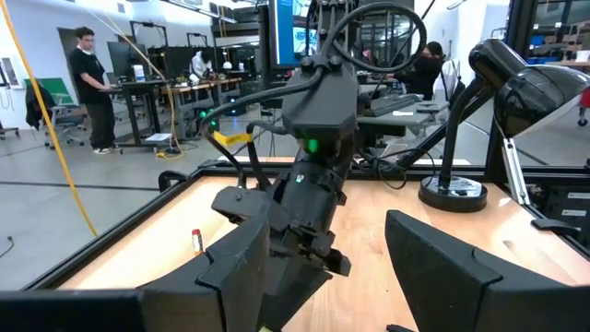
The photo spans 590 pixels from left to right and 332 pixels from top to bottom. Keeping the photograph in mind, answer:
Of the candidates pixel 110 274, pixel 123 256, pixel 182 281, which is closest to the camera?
pixel 182 281

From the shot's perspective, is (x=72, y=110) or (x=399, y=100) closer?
(x=399, y=100)

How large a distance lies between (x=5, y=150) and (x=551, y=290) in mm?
6292

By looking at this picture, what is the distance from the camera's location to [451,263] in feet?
0.22

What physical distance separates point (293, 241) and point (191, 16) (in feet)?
20.28

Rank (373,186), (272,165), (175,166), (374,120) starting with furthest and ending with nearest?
(175,166) > (374,120) > (272,165) > (373,186)

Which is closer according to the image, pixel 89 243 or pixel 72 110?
pixel 89 243

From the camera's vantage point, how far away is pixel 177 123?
4.51m

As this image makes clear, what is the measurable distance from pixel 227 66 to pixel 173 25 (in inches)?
45.94

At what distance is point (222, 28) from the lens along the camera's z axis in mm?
5383

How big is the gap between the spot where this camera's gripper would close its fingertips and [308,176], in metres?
0.17

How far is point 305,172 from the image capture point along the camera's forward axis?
279 millimetres

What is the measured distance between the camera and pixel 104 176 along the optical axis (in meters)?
3.31

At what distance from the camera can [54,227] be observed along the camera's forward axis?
7.541 feet

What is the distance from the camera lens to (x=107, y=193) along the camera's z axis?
2.88 m

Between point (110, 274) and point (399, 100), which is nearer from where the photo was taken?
point (110, 274)

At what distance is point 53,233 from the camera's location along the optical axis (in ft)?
7.19

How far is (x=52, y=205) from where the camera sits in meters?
2.67

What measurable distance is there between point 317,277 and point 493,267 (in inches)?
8.89

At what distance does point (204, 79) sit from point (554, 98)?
503.4 cm

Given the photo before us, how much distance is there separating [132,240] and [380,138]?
0.92 metres

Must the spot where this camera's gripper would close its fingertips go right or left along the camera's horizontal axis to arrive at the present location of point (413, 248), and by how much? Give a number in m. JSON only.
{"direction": "right", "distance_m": 0.023}

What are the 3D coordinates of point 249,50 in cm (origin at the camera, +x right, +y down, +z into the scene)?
(-86.3, -213.6, 535.0)

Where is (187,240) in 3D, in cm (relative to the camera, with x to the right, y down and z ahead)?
(-18.6, 12.0, 50.4)

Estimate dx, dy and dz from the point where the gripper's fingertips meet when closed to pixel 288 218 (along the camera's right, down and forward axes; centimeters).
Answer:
(-1.7, 1.8, 12.0)

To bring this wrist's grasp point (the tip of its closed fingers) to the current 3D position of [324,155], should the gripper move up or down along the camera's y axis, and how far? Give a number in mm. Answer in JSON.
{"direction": "up", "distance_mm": 32}

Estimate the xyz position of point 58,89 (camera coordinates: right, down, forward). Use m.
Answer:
(-4.031, -1.337, 4.980)
